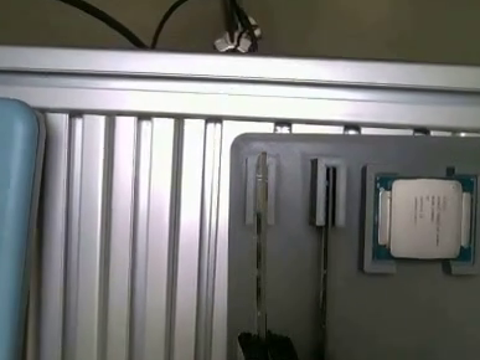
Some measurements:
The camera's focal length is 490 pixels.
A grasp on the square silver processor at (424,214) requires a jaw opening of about 48mm.
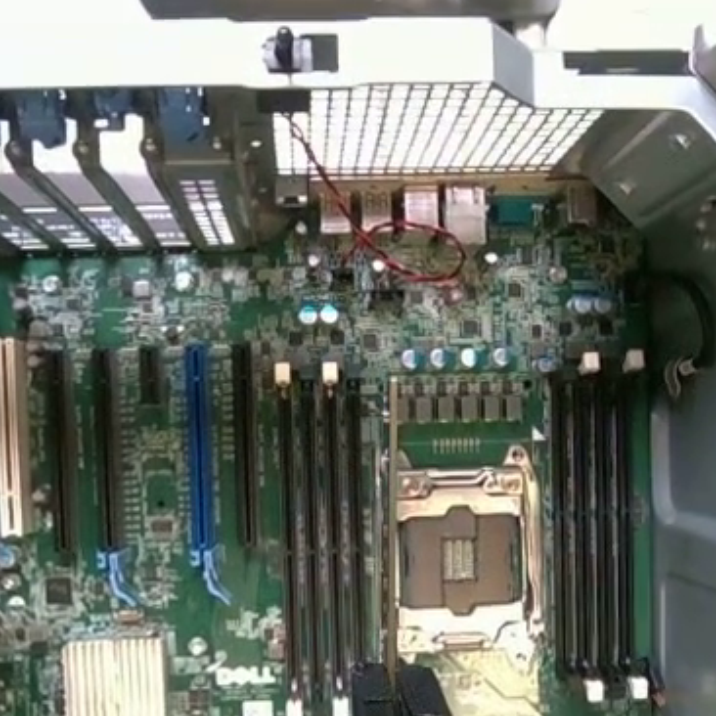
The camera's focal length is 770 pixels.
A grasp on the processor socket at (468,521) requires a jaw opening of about 67mm.
